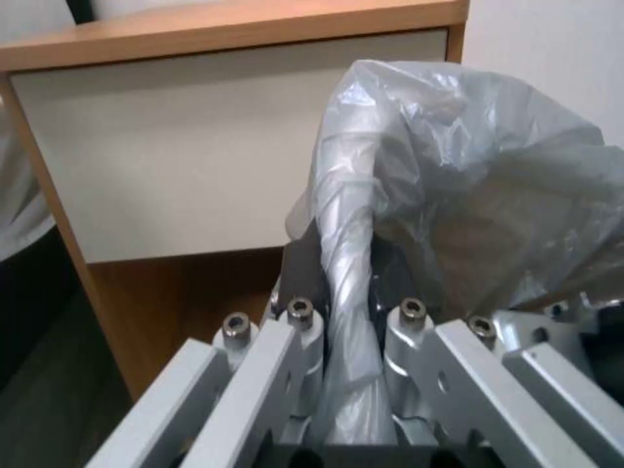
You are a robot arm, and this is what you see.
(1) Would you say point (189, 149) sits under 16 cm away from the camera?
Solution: No.
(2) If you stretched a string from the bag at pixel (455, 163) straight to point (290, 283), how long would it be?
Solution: Just about 7.8 cm.
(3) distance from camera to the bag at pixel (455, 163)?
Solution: 13.1 cm, roughly.
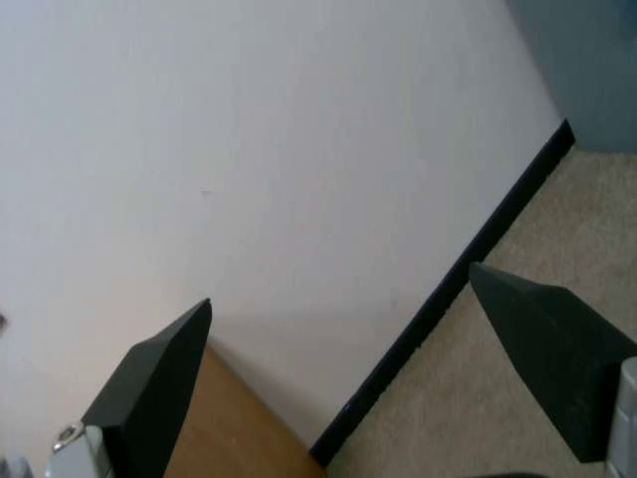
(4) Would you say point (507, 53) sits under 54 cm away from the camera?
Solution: No.
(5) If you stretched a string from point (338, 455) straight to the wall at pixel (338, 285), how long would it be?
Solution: Just about 32.1 cm.
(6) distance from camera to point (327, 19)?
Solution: 60.5 cm, roughly.
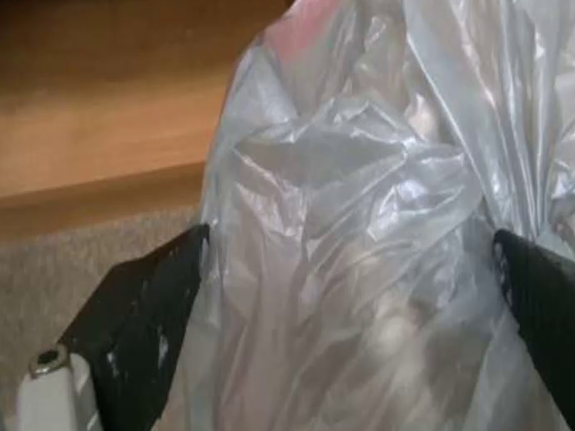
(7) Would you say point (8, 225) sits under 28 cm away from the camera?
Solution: No.
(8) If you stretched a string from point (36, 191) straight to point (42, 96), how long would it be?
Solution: Just about 8.0 cm.
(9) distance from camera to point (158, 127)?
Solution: 38.0 cm, roughly.
